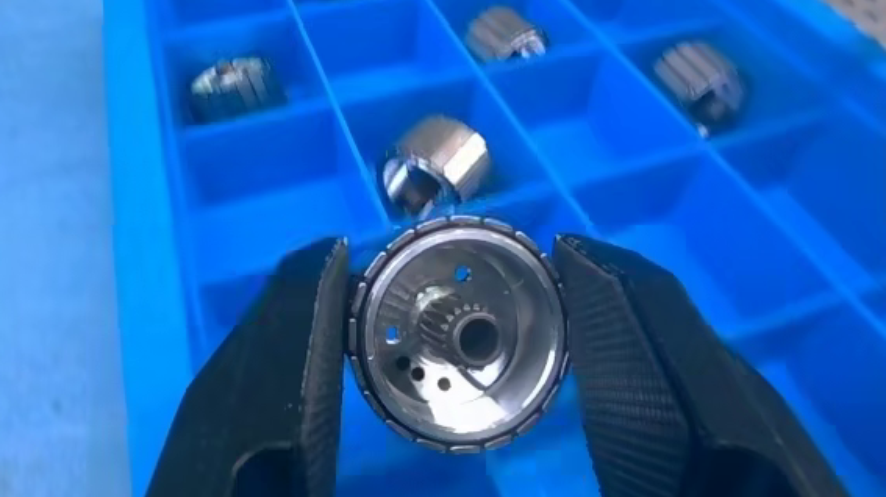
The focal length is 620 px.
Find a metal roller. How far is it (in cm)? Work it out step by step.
Location: (461, 335)
Endpoints: (457, 218), (457, 452)
Span in the image = 452 - 218 = 234 px
Physical span ≈ 3.9 cm
Distance from the camera = focal length × physical span / span in the image = 620 × 3.9 / 234 = 10.3 cm
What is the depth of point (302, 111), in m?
0.21
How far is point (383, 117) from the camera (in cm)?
21.8
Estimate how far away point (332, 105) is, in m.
0.21
